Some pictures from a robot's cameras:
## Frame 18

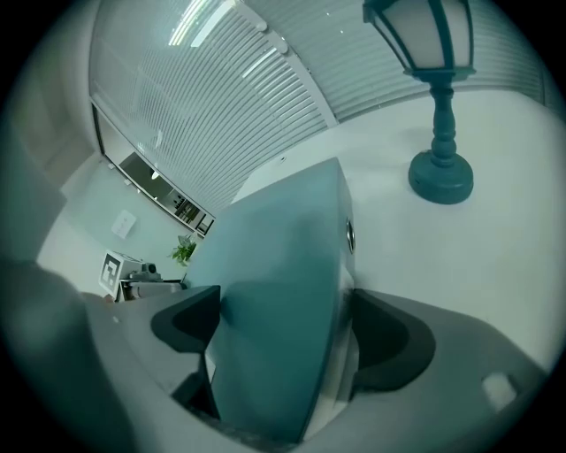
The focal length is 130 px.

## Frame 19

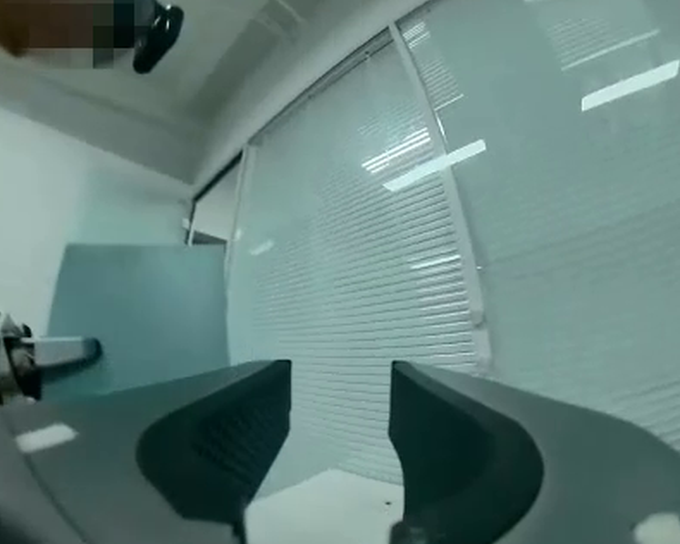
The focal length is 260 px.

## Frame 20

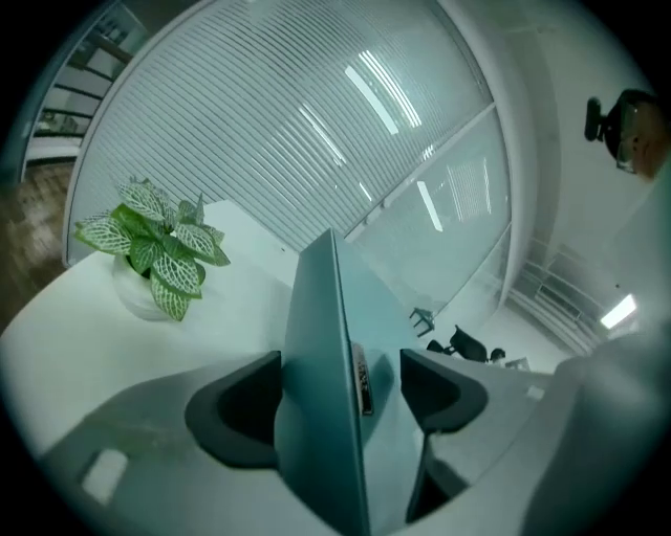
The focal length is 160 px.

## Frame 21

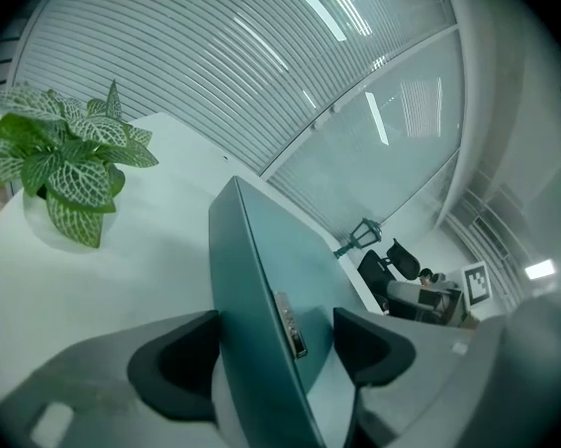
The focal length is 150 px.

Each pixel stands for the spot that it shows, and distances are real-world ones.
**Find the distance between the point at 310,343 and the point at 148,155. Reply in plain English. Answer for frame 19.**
The 3D distance between the point at 310,343 and the point at 148,155 comes to 2281 millimeters.

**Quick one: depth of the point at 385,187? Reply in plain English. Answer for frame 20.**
From the lens, the point at 385,187 is about 563 millimeters away.

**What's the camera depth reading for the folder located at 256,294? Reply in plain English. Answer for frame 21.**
The scene depth at the folder located at 256,294 is 93 millimeters.

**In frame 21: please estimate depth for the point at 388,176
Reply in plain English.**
The camera sees the point at 388,176 at a depth of 787 millimeters.

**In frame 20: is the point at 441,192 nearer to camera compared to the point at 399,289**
yep

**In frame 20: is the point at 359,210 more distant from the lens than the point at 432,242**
nope

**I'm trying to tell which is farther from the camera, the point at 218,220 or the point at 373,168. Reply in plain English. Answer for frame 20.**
Of the point at 218,220 and the point at 373,168, the more distant from the viewpoint is the point at 373,168.

